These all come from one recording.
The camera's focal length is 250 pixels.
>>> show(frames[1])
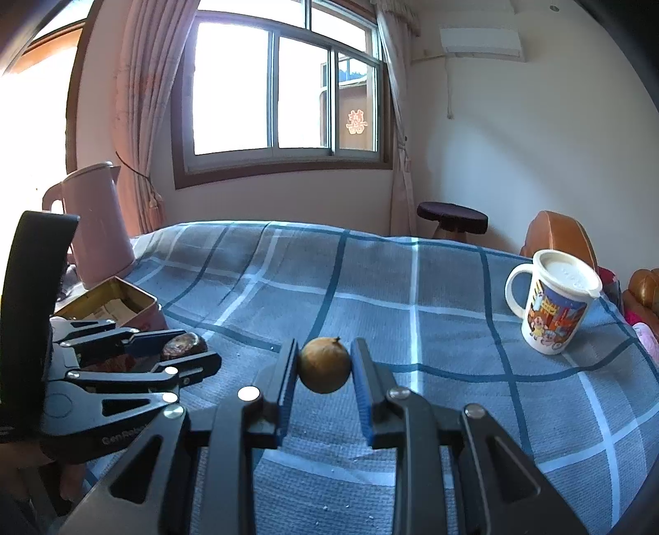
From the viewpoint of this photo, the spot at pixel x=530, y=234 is 49.9 in away.
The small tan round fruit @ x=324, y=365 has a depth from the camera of 4.2 in.
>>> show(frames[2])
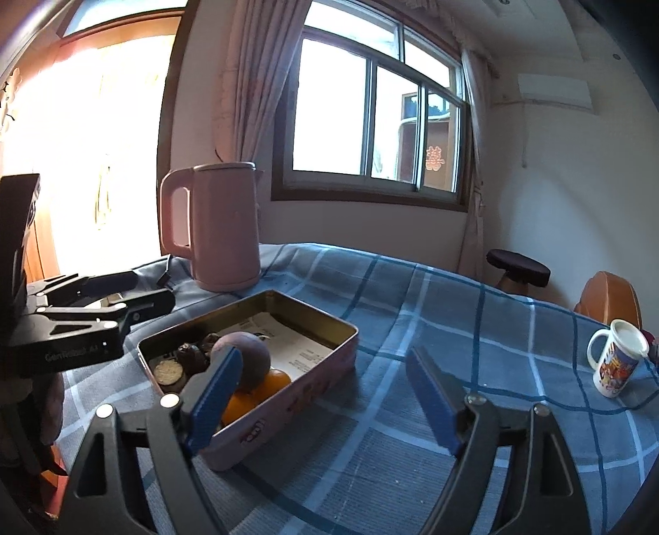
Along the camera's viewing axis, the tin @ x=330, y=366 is 9.1 in out.
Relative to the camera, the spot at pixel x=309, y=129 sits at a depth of 47.9 in.
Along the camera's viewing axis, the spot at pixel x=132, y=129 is 30.3 in out.
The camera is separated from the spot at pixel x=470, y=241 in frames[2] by 83.6 in.
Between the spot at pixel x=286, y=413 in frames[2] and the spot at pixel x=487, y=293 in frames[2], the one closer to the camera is the spot at pixel x=286, y=413 in frames[2].
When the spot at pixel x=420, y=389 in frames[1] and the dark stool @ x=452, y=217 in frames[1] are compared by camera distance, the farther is the dark stool @ x=452, y=217 in frames[1].
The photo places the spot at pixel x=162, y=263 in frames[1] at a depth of 15.6 in.
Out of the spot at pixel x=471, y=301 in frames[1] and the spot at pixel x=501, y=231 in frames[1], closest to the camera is the spot at pixel x=471, y=301 in frames[1].
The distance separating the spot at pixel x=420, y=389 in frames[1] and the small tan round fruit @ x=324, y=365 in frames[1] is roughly 4.6 in.
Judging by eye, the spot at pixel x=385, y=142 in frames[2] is 59.4 in from the camera.
